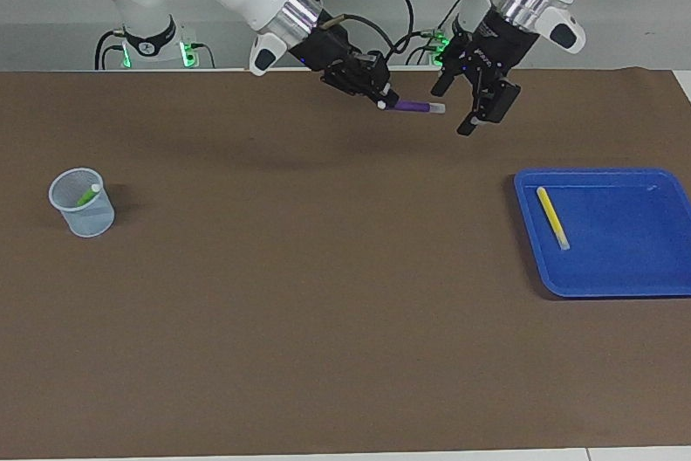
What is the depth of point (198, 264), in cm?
95.7
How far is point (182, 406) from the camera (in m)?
0.821
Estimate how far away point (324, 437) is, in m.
0.792
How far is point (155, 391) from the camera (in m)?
0.832
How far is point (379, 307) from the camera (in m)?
0.917
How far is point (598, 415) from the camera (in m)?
0.818
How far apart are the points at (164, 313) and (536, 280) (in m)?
0.644
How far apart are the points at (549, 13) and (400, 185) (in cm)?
47.6
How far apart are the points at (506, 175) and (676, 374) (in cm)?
43.1
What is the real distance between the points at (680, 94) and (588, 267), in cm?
55.6
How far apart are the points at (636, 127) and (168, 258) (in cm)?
100.9
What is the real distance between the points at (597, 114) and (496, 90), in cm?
59.9
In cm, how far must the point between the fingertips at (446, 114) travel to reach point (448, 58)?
8.4
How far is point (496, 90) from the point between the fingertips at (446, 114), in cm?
11.1
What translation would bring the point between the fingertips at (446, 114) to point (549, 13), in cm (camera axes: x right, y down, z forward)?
9.0, -10.7, -15.3
